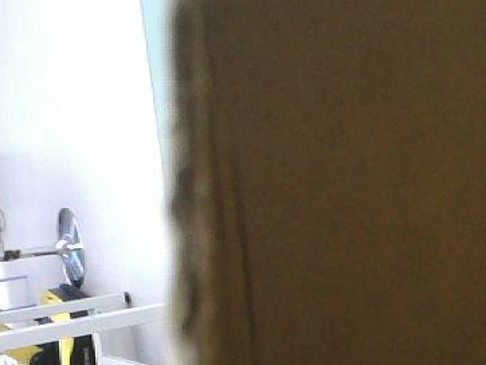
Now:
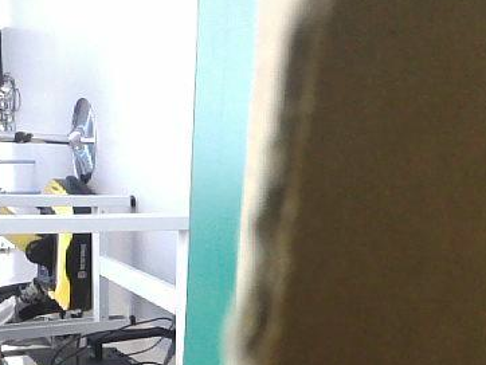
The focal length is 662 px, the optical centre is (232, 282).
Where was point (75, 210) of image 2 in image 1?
[72, 315]
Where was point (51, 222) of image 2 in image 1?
[51, 330]
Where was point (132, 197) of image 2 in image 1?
[125, 294]
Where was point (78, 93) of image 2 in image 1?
[59, 204]
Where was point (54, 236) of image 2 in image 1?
[55, 344]
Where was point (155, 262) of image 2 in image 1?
[158, 353]
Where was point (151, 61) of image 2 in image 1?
[124, 162]
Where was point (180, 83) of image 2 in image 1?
[155, 178]
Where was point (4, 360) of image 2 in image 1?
out of view
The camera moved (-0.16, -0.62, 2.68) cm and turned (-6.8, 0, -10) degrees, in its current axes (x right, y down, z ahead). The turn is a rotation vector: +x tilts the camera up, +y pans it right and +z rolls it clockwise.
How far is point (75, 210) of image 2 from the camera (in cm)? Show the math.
Same point in image 1: (72, 315)
Lens distortion: small
With the camera's turn undone = (72, 315) rotated by (6.8, 0, 10) degrees = (75, 208)
Shift in y = 208 - 210 = -2 px, too small to triangulate
Depth: about 305.0 cm
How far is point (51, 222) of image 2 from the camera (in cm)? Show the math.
Same point in image 1: (51, 330)
Lens distortion: small
With the camera's turn undone = (51, 330) rotated by (6.8, 0, 10) degrees = (52, 220)
Shift in y = 220 - 222 = -2 px, too small to triangulate
Depth: about 184.0 cm
